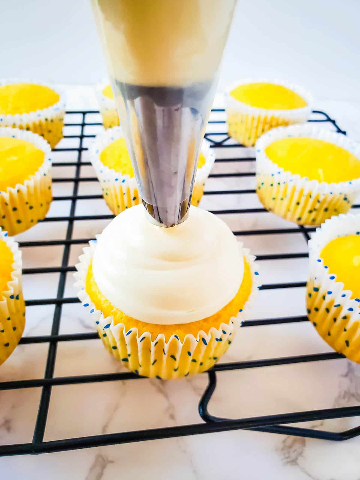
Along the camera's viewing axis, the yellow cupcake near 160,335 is 18.9 centimetres out.
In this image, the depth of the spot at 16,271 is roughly 21.3 centimetres.
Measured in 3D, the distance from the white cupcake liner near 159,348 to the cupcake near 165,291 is 2.6 centimetres.
